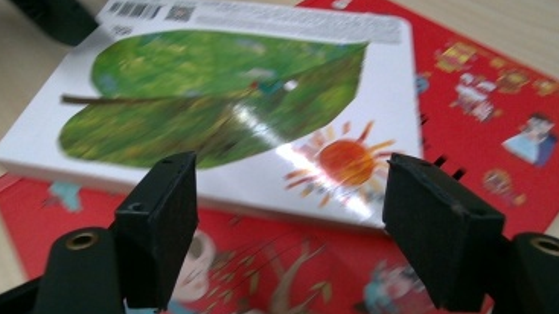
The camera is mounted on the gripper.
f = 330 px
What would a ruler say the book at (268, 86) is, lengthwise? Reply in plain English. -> close to 176 mm
